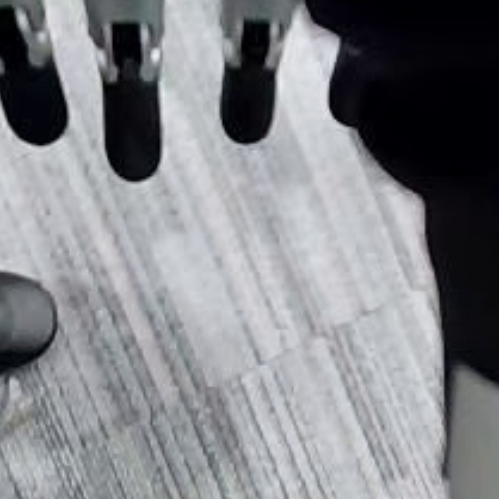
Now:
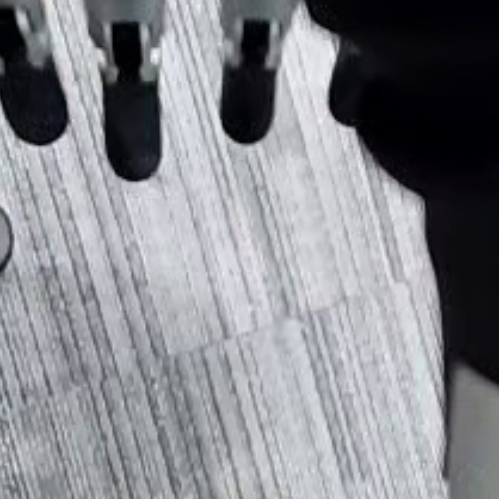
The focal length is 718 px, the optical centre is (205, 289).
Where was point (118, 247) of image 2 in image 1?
[149, 293]
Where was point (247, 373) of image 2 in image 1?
[282, 393]
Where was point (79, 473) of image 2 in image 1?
out of view
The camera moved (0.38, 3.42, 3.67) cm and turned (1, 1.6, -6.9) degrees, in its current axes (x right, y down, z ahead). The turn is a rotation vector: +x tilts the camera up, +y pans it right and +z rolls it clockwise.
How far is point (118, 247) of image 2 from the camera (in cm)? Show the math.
Match in image 1: (149, 293)
Lens distortion: small
Without the rotation = (149, 293) rotated by (-1, -1.6, 6.9) degrees = (128, 298)
Parallax in y = 298 − 247 = 51 px
Pixels from centre = 298 − 289 = 9 px
Depth = (focal length × move down − pixels from centre × move ahead) / parallax = (718 × 3.42 − 9 × 3.67) / 51 = (2455.56 − 33.03) / 51 = 2422.53 / 51 = 47.5 cm
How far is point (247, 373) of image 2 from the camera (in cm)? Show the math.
Match in image 1: (282, 393)
Lens distortion: small
Without the rotation = (282, 393) rotated by (-1, -1.6, 6.9) degrees = (248, 413)
Parallax in y = 413 − 373 = 40 px
Pixels from centre = 413 − 289 = 124 px
Depth = (focal length × move down − pixels from centre × move ahead) / parallax = (718 × 3.42 − 124 × 3.67) / 40 = (2455.56 − 455.08) / 40 = 2000.48 / 40 = 50.0 cm
